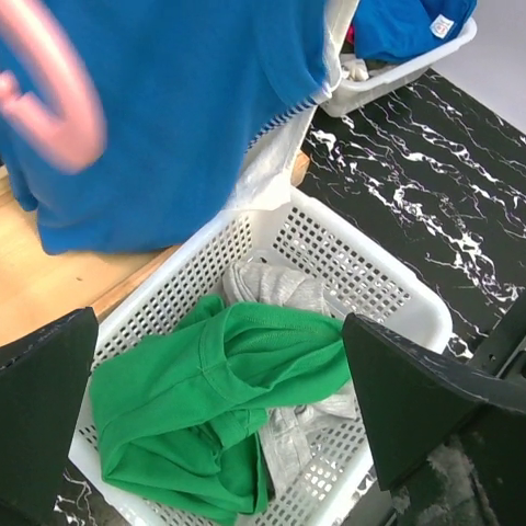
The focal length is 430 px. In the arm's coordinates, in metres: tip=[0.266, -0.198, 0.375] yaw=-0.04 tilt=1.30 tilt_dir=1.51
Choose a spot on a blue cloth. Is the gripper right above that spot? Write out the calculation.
Blue cloth: pixel (193, 76)
Going straight down, the gripper lands at: (203, 410)
Offset right in the image: about -0.017 m
Offset up in the image: about 0.208 m
Image right, in the arm's axes = (cos(yaw), sin(yaw)) = (cos(-0.04), sin(-0.04)) = (0.999, -0.040)
Image up, in the arm's axes = (-sin(yaw), cos(yaw)) = (0.040, 0.999)
Move = offset right * image right + offset up * image up = -0.017 * (0.999, -0.040) + 0.208 * (0.040, 0.999) = (-0.009, 0.208) m
Target = tip + move = (0.266, -0.198) + (-0.009, 0.208) = (0.257, 0.010) m
Distance to move = sqrt((-0.009)^2 + 0.208^2) = 0.208 m
Lined up (within 0.02 m)? 0.208 >= 0.02, so no
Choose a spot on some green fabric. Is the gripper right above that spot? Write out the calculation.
Green fabric: pixel (180, 404)
Going straight down, the gripper lands at: (203, 410)
Offset right in the image: about -0.021 m
Offset up in the image: about 0.004 m
Image right, in the arm's axes = (cos(yaw), sin(yaw)) = (cos(-0.04), sin(-0.04)) = (0.999, -0.040)
Image up, in the arm's axes = (-sin(yaw), cos(yaw)) = (0.040, 0.999)
Move = offset right * image right + offset up * image up = -0.021 * (0.999, -0.040) + 0.004 * (0.040, 0.999) = (-0.021, 0.005) m
Target = tip + move = (0.266, -0.198) + (-0.021, 0.005) = (0.245, -0.193) m
Distance to move = sqrt((-0.021)^2 + 0.005^2) = 0.022 m
Lined up (within 0.02 m)? 0.022 >= 0.02, so no
